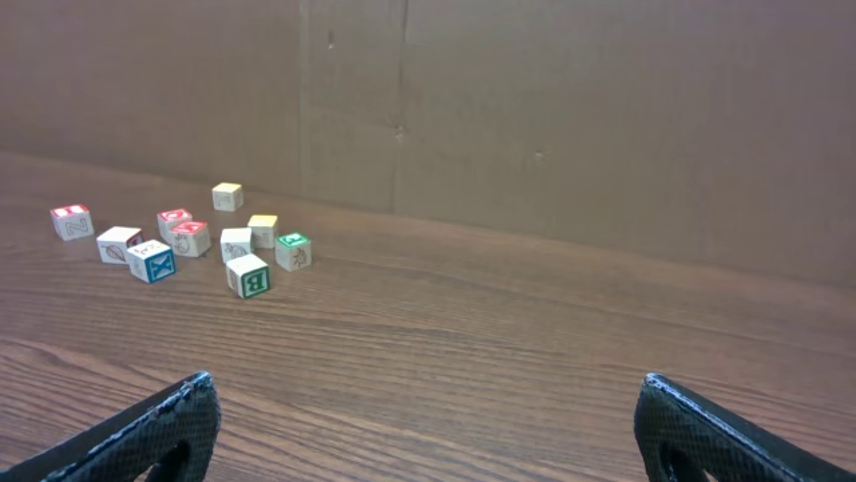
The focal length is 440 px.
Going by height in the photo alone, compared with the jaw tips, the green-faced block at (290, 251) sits higher.
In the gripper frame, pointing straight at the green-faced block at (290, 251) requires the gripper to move down.
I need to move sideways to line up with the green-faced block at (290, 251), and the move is 15 cm left.
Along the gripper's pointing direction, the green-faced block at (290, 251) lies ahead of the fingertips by 35 cm.
